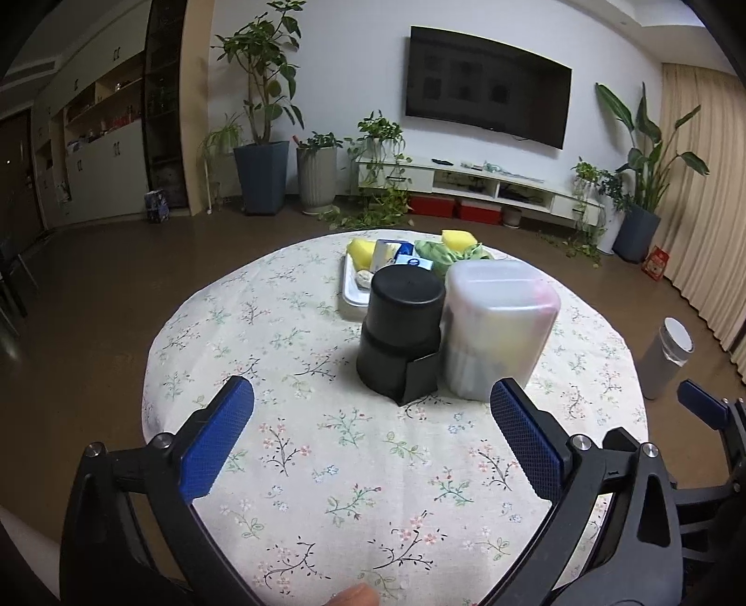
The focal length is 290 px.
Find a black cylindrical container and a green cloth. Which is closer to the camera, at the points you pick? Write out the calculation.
Black cylindrical container: at (400, 337), depth ~ 25.0 cm
Green cloth: at (438, 253), depth ~ 42.3 cm
Compare the depths: 25.0 < 42.3
Answer: black cylindrical container
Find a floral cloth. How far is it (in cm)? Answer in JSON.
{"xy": [340, 486], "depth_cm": 20.3}
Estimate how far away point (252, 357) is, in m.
0.314
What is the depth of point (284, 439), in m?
0.235
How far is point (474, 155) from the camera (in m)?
1.955
